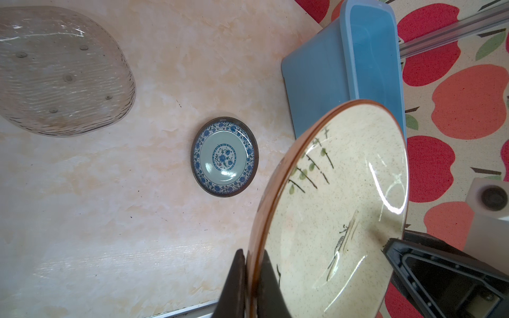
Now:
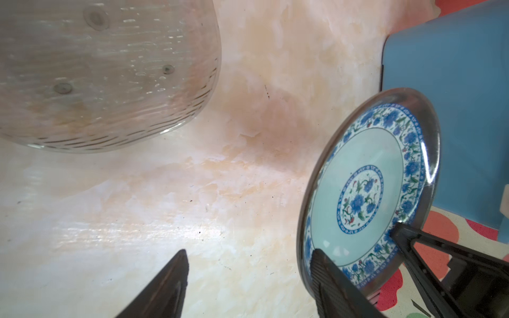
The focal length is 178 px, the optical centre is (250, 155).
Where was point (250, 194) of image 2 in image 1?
[175, 168]
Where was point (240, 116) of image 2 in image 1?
[160, 119]
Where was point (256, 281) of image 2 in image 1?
[191, 233]
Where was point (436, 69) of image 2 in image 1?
[306, 76]
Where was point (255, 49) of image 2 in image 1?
[166, 80]
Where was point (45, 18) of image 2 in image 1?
[45, 81]
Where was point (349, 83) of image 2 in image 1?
[252, 93]
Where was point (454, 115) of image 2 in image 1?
[321, 104]
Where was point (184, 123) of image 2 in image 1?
[121, 124]
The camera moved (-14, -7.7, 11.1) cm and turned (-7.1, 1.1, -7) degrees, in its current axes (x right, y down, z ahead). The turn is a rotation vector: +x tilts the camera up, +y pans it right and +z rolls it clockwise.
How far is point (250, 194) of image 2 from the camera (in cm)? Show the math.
Match in image 1: (175, 168)
Lens distortion: small
With the camera's turn undone = (175, 168) rotated by (7.1, -1.1, 7) degrees = (171, 136)
Shift in x = 171 - 250 = -79 px
Pixels from centre = 171 - 250 = -79 px
Depth = (focal length · move right - pixels from centre · move ahead) / shift = (178 · (-14) - (-79) · 11.1) / (-79) = (-2492 - (-876.9)) / (-79) = -1615.1 / (-79) = 20.4 cm
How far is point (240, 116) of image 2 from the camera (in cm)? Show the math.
Match in image 1: (160, 119)
Lens distortion: small
With the camera's turn undone = (160, 119) rotated by (7.1, -1.1, 7) degrees = (159, 83)
Shift in x = 159 - 240 = -81 px
Pixels from centre = 159 - 250 = -91 px
Depth = (focal length · move right - pixels from centre · move ahead) / shift = (178 · (-14) - (-91) · 11.1) / (-81) = (-2492 - (-1010.1)) / (-81) = -1481.9 / (-81) = 18.3 cm
